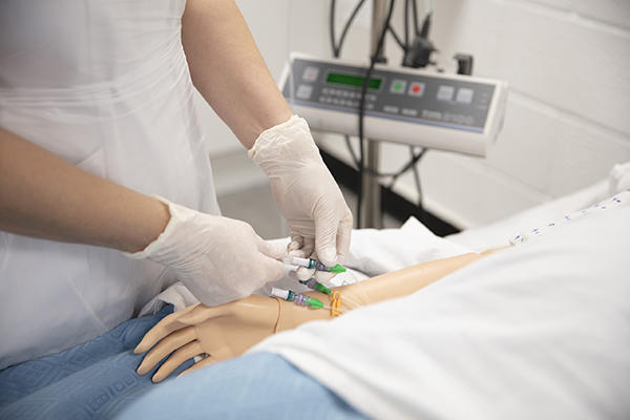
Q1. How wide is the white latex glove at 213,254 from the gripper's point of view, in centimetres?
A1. 9.5

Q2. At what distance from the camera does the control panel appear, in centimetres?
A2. 142.2

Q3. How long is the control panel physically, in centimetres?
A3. 37.3

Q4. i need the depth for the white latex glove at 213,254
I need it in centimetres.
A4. 93.7

